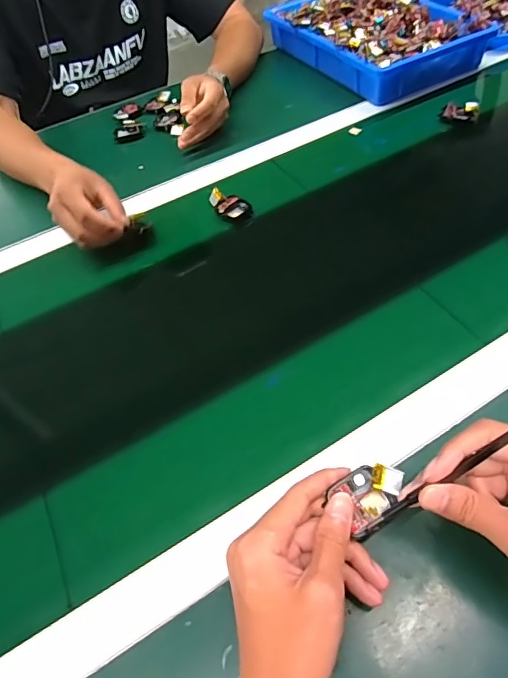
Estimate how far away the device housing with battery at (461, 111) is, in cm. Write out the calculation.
Edge pixels: (438, 115), (479, 113)
Actual size ~ 6.2 cm
Apparent size = sqrt((479 - 438)**2 + (115 - 113)**2) = 41 px
Focal length ~ 450 px
Distance = focal length * actual size / apparent size = 450 * 6.2 / 41 = 68.0 cm
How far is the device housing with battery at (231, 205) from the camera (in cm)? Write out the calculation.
Edge pixels: (208, 198), (252, 216)
Actual size ~ 6.1 cm
Apparent size = sqrt((252 - 208)**2 + (216 - 198)**2) = 48 px
Distance = focal length * actual size / apparent size = 450 * 6.1 / 48 = 57.2 cm
